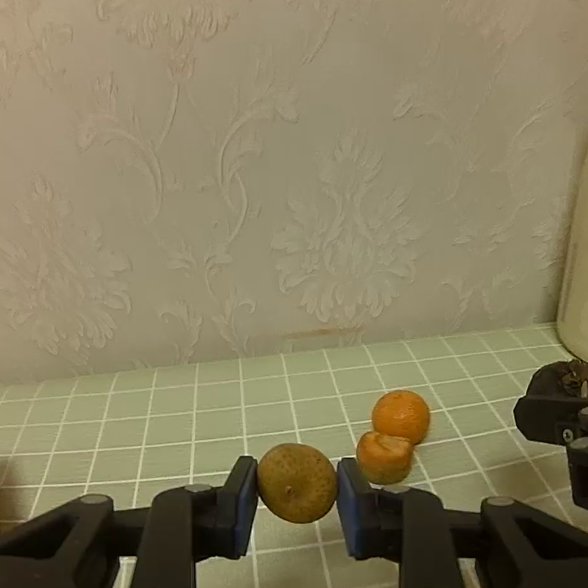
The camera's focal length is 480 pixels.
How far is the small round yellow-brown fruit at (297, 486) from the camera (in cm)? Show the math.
Real size ≈ 2.5 cm
Edge pixels: (297, 443), (297, 522)
Apparent size = 522 − 443 = 79 px
Depth = focal length × real size / apparent size = 480 × 2.5 / 79 = 15.2 cm
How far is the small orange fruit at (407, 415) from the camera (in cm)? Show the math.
Real size ≈ 3.8 cm
Edge pixels: (375, 405), (429, 422)
Apparent size = √((429 − 375)² + (422 − 405)²) = 57 px
Depth = focal length × real size / apparent size = 480 × 3.8 / 57 = 32.0 cm
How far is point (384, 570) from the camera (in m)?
0.236
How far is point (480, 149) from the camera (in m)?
0.391
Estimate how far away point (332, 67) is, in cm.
34.2
